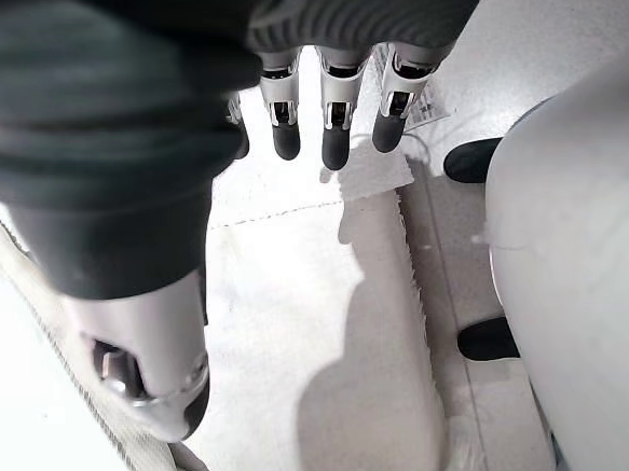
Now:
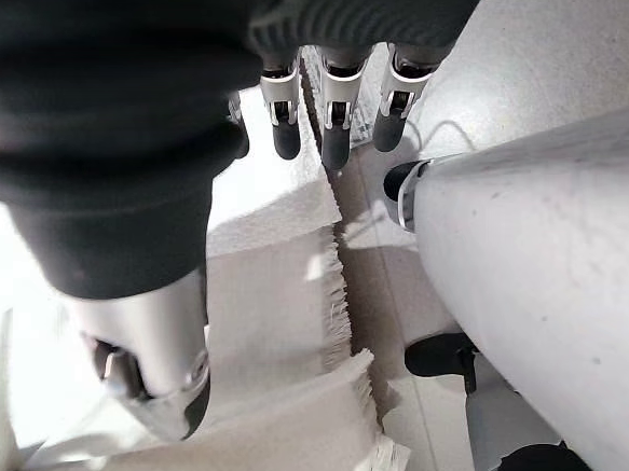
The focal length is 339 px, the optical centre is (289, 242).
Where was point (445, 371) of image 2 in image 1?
[502, 355]
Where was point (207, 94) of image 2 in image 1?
on the gripper
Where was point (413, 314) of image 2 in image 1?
[468, 296]
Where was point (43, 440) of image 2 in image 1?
hidden
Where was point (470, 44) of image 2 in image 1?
[535, 27]
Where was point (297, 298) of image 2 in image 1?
[363, 262]
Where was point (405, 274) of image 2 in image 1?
[460, 255]
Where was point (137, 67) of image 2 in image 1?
on the gripper
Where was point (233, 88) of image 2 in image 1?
on the gripper
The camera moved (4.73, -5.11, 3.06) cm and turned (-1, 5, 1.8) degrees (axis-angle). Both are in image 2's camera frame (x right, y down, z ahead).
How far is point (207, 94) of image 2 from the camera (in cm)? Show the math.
Match in image 1: it moves with the camera, so can't triangulate
Depth ≈ 5.6 cm
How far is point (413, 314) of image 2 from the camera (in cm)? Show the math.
Match in image 1: (468, 296)
Lens distortion: small
Corrected for the turn = (468, 296) rotated by (1, -5, -1.8) degrees = (433, 283)
Disparity in y = 283 - 314 = -31 px
Pixels from centre = 283 - 242 = 41 px
Depth = (focal length · move down - pixels from centre · move ahead) / disparity = (339 · (-5.11) - 41 · 3.06) / (-31) = (-1732.29 - 125.46) / (-31) = -1857.75 / (-31) = 59.9 cm
